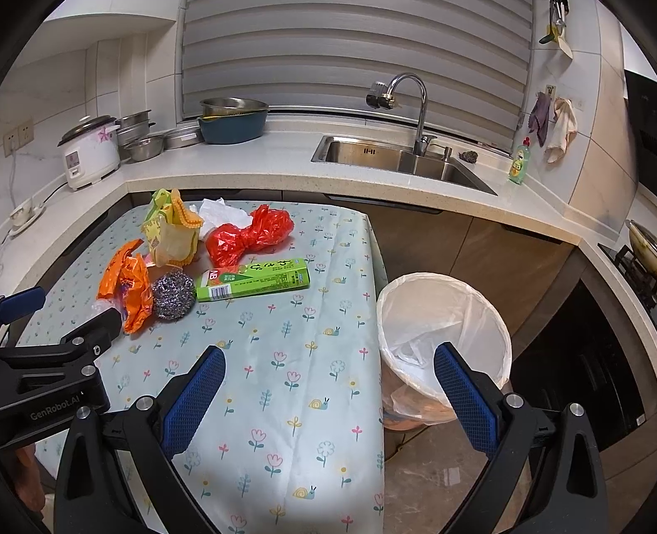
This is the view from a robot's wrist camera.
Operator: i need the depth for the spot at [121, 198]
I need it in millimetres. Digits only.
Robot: 568
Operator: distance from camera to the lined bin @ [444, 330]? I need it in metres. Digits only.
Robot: 0.490
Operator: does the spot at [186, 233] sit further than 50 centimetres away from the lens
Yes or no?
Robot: no
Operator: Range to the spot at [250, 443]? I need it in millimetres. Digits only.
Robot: 200
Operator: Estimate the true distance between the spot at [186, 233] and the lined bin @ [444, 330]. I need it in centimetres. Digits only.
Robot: 50.4
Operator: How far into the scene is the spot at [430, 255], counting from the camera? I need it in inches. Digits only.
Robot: 27.6
